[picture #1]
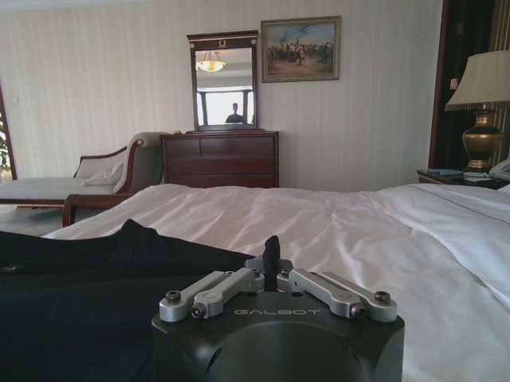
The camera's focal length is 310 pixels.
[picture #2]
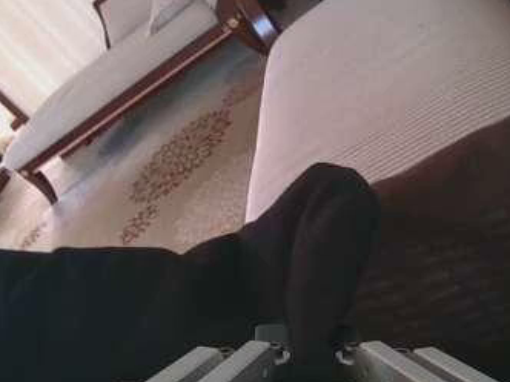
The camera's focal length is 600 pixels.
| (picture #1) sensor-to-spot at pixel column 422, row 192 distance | 115 cm. |
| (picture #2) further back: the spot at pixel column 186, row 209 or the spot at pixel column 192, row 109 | The spot at pixel column 192, row 109. |
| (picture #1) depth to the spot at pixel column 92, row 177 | 306 cm. |
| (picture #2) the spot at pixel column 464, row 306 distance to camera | 35 cm. |
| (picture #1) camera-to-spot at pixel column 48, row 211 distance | 363 cm. |
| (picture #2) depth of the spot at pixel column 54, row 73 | 373 cm. |
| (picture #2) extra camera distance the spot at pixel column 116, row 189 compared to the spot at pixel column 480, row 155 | 262 cm. |
